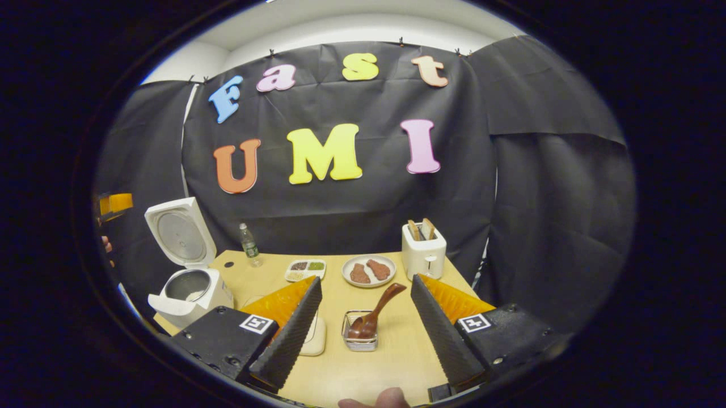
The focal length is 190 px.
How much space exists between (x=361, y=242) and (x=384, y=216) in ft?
0.60

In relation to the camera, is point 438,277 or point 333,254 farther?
point 333,254

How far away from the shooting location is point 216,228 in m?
0.82

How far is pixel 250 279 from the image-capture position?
1.936 feet

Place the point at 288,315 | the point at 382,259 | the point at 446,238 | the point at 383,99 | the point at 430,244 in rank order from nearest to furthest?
the point at 288,315 → the point at 430,244 → the point at 382,259 → the point at 383,99 → the point at 446,238

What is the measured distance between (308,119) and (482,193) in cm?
101.2

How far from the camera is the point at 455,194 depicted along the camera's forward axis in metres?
0.85

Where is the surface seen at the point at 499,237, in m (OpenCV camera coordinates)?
(0.738, 0.183, 0.794)

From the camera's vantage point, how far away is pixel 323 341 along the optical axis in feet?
1.01

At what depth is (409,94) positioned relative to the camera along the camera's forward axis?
2.526ft

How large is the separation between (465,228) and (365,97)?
3.110 feet

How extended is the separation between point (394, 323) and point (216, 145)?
120.4 cm

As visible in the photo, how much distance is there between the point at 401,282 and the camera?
0.57m

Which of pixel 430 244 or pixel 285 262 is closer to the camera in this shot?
pixel 430 244

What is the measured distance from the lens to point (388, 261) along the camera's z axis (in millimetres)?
677

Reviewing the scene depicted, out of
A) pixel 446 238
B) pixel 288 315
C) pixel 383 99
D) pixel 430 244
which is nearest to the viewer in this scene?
pixel 288 315

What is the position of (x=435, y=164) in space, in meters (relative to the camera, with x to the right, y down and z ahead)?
(0.345, -0.243, 0.823)

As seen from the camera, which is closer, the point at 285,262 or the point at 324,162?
the point at 285,262

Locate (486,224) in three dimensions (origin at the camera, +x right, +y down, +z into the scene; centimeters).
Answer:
(69.5, 10.6, 87.8)

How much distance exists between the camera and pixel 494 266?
2.662 feet

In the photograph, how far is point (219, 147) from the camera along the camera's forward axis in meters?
0.70

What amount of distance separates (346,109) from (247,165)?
60.5 cm

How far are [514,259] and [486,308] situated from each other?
37.08 inches
